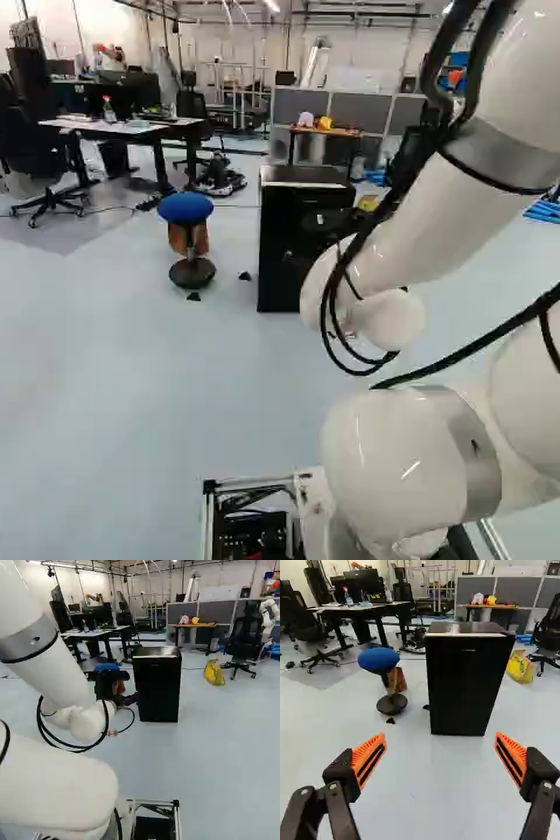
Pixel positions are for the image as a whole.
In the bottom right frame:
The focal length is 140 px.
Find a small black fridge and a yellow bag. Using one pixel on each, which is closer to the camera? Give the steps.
Small black fridge: pixel (466, 685), depth: about 85.7 cm
Yellow bag: pixel (520, 667), depth: about 181.2 cm
Compare the depths: 85.7 < 181.2
Closer: small black fridge
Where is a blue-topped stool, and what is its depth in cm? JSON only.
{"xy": [378, 661], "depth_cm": 101.2}
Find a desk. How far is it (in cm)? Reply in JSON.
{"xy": [366, 609], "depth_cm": 158.7}
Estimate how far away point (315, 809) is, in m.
0.103
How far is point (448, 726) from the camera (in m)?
1.104
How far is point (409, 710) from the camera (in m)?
1.427
